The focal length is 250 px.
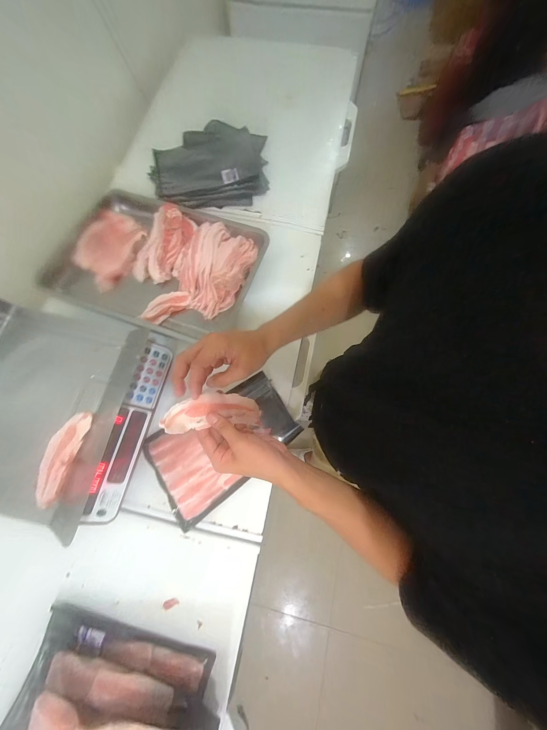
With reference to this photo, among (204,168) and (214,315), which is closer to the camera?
(214,315)

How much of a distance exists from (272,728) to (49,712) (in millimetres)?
1535

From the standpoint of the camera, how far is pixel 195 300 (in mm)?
618

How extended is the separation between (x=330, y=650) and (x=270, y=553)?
567mm

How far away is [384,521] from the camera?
1.138ft

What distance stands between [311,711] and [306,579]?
2.029ft

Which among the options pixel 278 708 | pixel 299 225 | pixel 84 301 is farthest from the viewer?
pixel 278 708

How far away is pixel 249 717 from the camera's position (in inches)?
47.10

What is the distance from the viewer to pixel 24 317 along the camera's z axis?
503 mm

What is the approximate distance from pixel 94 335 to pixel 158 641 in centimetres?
56.2

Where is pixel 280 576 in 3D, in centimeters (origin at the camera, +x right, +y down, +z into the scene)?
(3.6, 111.7, 134.6)

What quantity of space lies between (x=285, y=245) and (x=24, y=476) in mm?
716

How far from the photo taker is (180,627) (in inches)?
17.77

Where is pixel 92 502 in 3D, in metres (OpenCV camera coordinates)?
(-0.324, 0.246, 0.456)

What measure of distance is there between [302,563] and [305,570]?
0.031 meters

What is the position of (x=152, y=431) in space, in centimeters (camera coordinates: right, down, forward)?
(-26.1, 14.3, 54.8)

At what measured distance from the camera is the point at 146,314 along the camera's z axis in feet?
1.943

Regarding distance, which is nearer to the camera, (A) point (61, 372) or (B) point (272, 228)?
(A) point (61, 372)

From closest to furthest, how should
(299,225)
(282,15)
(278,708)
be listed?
(299,225) < (282,15) < (278,708)

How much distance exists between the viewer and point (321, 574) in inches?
53.89

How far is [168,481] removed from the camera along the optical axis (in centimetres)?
49.3

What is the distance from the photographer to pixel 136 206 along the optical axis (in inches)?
26.99

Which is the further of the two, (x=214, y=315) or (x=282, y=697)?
(x=282, y=697)
